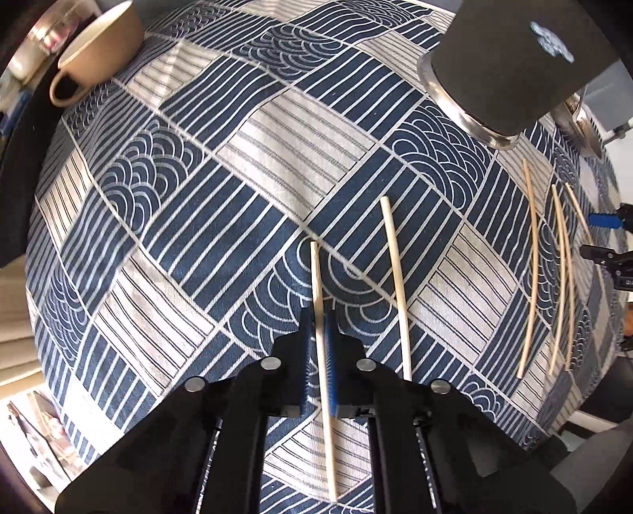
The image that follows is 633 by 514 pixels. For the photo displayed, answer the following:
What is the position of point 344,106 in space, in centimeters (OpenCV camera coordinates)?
(2.0, -10.0, 14.0)

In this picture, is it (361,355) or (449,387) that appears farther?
(361,355)

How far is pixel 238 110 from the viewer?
0.135 metres

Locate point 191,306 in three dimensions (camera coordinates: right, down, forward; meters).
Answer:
(-0.070, 0.028, 0.123)

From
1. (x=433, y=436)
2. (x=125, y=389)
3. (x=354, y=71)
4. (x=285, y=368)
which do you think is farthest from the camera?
(x=354, y=71)

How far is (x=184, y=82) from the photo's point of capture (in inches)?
5.30

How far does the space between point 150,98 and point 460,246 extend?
0.847ft

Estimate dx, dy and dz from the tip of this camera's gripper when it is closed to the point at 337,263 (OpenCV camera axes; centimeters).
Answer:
(1.2, -3.1, 0.0)

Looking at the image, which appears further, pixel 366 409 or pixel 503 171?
pixel 503 171

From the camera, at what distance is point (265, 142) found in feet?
0.439

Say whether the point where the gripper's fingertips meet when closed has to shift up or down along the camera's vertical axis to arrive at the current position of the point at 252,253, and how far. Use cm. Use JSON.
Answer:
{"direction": "up", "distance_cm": 3.7}

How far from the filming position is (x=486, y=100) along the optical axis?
4.46 inches

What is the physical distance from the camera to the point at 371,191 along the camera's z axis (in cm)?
13.5

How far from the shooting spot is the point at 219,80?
0.447 feet

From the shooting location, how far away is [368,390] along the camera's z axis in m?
0.070

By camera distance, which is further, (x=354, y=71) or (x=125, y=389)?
(x=354, y=71)

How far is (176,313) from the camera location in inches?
4.80

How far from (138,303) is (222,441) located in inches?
4.52

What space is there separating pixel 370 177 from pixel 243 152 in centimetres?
7.8

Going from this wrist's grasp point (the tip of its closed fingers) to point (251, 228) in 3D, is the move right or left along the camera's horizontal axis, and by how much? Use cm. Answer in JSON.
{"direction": "left", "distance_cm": 3.5}

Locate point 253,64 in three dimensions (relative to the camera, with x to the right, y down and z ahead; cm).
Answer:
(-4.7, -14.8, 13.9)

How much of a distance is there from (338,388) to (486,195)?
163 mm

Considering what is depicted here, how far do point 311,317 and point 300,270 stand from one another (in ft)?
0.083

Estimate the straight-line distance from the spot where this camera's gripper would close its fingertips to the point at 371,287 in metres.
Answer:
0.036

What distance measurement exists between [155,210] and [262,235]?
0.239ft

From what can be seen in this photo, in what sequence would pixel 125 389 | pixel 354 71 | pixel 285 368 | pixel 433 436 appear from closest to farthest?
1. pixel 433 436
2. pixel 285 368
3. pixel 125 389
4. pixel 354 71

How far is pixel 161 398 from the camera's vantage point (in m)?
0.115
